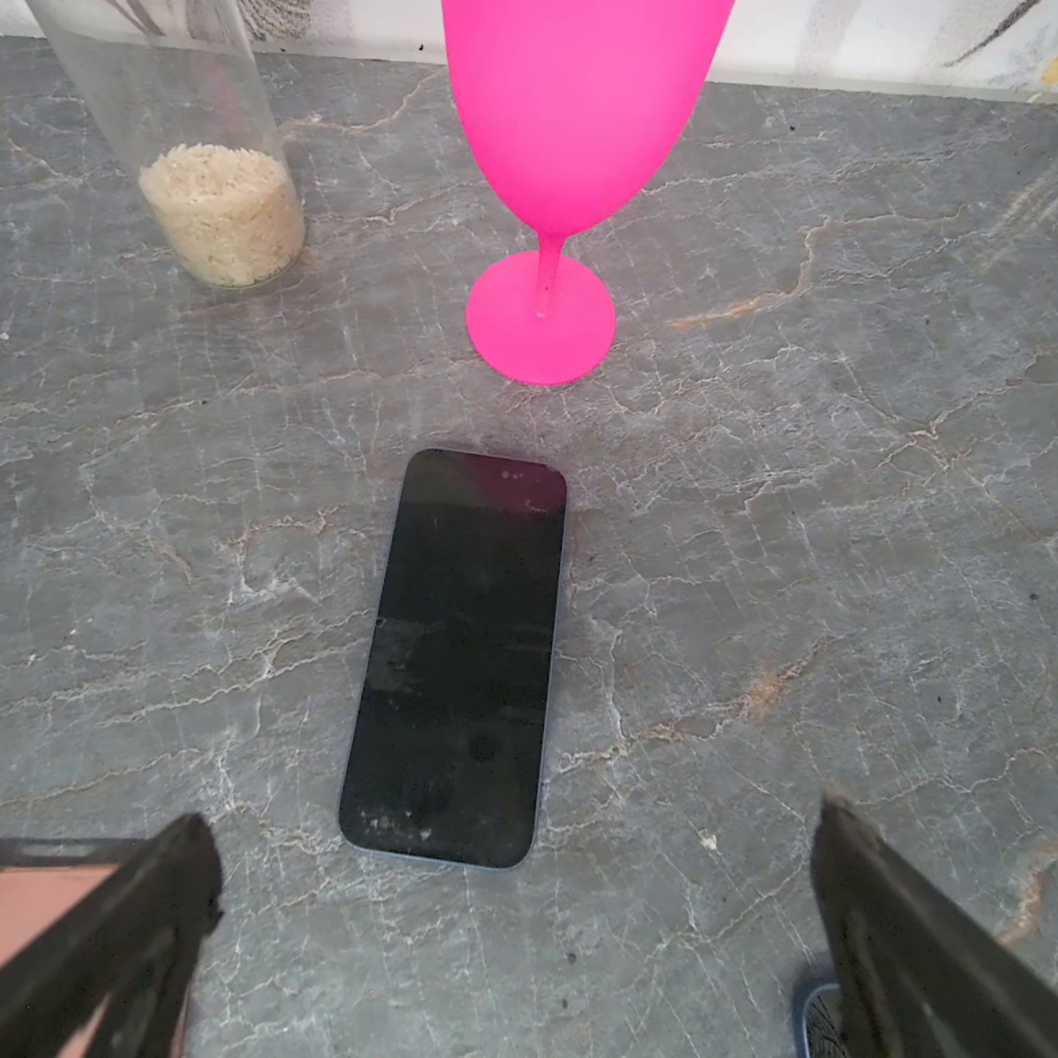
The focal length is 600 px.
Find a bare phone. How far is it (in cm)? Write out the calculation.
Pixel: (458, 659)
Opposite edges: (371, 644), (549, 670)
Apparent span = √((549 - 371)² + (670 - 644)²) = 180 px
Physical span ≈ 6.9 cm
Depth = focal length × physical span / apparent span = 600 × 6.9 / 180 = 23.0 cm
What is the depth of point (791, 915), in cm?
21.4
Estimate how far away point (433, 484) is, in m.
0.253
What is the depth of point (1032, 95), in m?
0.414
